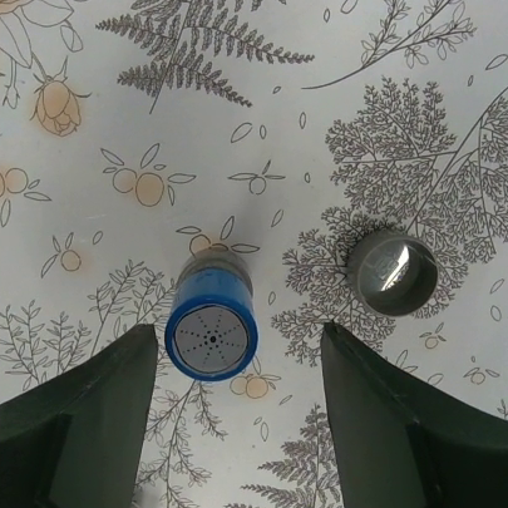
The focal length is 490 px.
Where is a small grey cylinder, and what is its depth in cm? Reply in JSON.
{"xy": [394, 272], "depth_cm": 19.9}
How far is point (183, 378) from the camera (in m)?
0.211
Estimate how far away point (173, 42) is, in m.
0.177
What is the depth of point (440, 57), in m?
0.181
